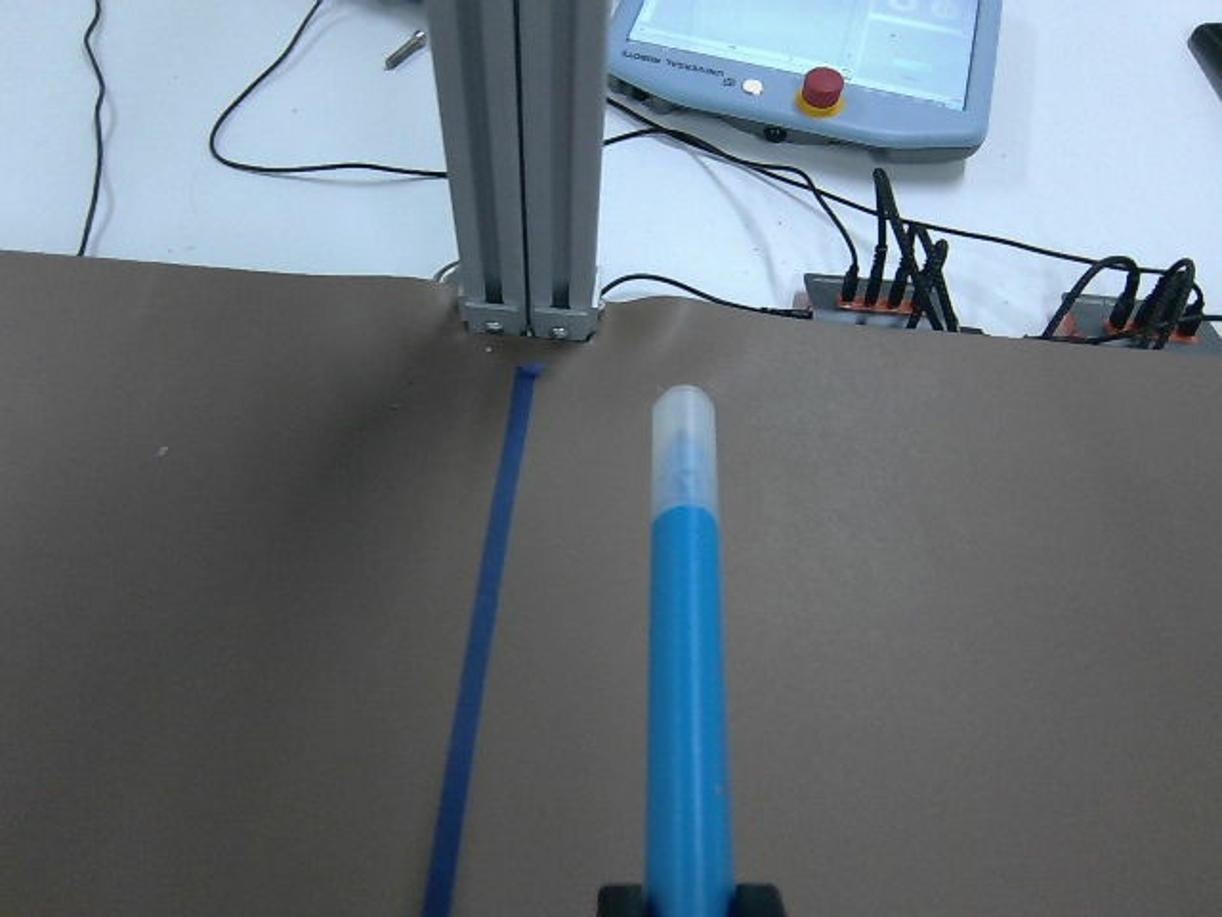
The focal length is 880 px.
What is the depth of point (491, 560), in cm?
38.9
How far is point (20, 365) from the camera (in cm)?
42.9
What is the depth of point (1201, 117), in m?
0.714
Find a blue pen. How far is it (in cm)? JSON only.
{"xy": [690, 858], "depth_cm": 14.7}
